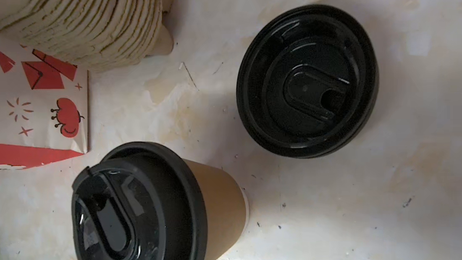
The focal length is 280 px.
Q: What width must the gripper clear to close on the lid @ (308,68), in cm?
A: 9.1 cm
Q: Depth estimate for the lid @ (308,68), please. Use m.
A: 0.195 m
